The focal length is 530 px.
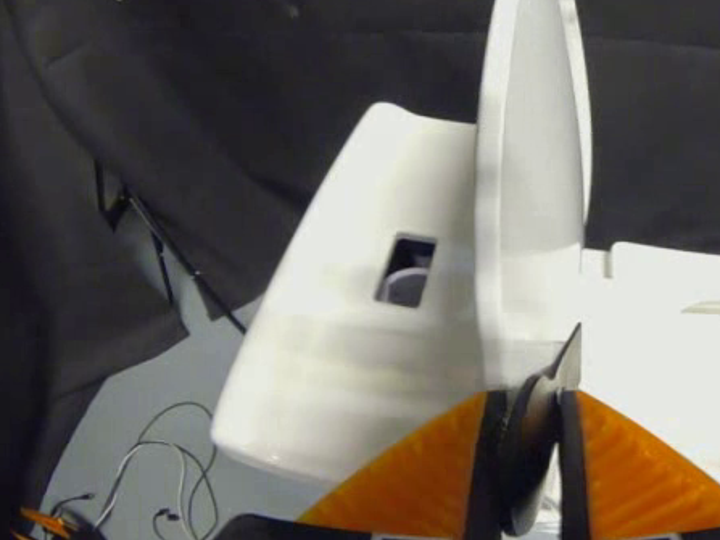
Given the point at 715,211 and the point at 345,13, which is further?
the point at 715,211

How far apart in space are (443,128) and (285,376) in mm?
313

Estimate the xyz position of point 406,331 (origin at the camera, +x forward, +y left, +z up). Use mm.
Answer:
(359, -30, -48)

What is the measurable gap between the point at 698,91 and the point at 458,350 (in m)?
0.552

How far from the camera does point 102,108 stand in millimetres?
752

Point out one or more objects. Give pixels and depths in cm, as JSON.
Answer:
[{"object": "small white toilet", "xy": [348, 302], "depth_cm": 37.5}, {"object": "grey floor", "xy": [139, 407], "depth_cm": 109.5}]

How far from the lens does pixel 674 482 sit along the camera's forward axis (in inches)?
3.46

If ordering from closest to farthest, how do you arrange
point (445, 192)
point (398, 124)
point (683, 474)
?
point (683, 474) → point (445, 192) → point (398, 124)

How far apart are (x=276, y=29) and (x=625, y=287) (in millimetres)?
560

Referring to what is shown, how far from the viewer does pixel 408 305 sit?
37.9 cm

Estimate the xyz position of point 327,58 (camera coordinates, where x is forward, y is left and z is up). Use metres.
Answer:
(0.648, 0.057, 0.309)

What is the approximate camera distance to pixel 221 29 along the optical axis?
0.629 m

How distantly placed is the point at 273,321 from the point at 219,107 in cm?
53.0

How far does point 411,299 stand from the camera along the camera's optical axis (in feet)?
1.274

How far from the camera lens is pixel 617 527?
3.12 inches

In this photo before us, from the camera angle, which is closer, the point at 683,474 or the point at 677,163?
the point at 683,474

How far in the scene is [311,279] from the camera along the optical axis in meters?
0.385

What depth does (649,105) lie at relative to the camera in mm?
605
